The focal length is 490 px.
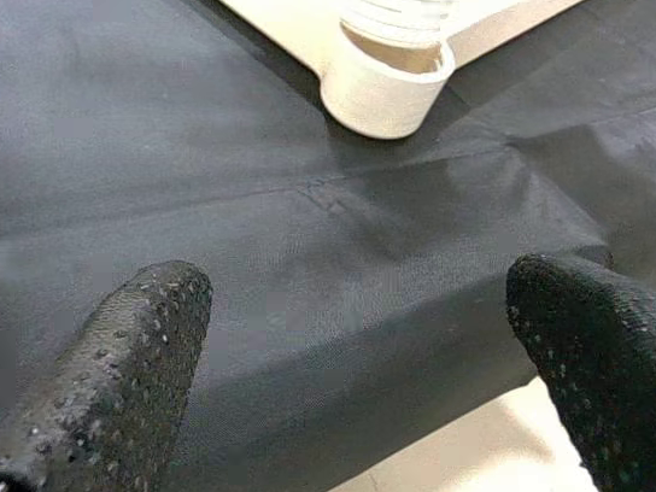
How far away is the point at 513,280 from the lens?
0.101m

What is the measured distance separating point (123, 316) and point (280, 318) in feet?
0.276

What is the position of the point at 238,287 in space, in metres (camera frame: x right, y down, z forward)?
(-0.029, 0.013, 0.156)

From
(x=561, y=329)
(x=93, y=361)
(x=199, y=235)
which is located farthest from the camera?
(x=199, y=235)

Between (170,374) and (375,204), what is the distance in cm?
13.0

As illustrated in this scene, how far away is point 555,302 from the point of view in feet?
0.282

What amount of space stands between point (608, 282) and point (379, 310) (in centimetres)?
9.3

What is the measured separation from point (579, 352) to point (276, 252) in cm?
10.8

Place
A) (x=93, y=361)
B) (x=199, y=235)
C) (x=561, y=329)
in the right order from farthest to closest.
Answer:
(x=199, y=235) → (x=561, y=329) → (x=93, y=361)

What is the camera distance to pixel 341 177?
20.0cm

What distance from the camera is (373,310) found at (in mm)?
164

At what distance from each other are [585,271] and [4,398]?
13.1 centimetres

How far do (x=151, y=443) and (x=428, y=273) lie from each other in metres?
0.128

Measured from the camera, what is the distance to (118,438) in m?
0.061

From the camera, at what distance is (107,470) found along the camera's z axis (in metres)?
0.059

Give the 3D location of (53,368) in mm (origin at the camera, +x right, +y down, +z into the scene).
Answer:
(-36, 16, 64)

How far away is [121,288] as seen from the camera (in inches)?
3.21

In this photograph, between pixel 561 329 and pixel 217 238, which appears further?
pixel 217 238

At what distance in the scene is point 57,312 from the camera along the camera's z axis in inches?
5.30

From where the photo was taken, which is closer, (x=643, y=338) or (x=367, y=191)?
(x=643, y=338)

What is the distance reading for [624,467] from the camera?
0.067 m

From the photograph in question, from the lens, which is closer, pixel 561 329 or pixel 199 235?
pixel 561 329

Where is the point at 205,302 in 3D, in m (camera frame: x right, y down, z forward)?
(-0.025, 0.011, 0.099)
